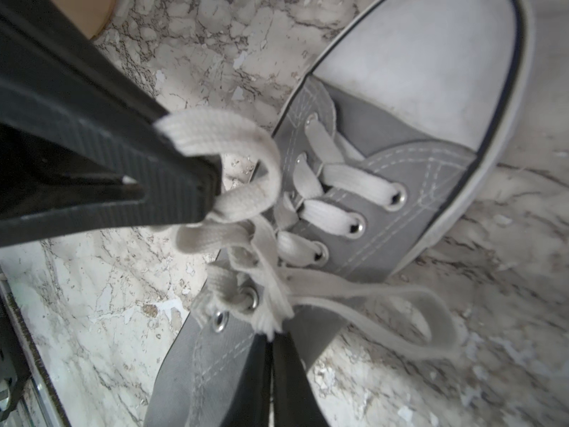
The estimated depth of pixel (327,126) from the camera is 0.10 m.
The distance from the camera to pixel (488,121) is 0.08 m.
The z-distance from the camera to pixel (6,258) is 0.30 m.
In camera coordinates, pixel (388,140) has a depth of 0.09 m.
The distance between the camera and pixel (468,53) comes out to 0.08 m.
Depth-wise, of pixel (508,284) and pixel (3,274), the nearer is pixel (508,284).
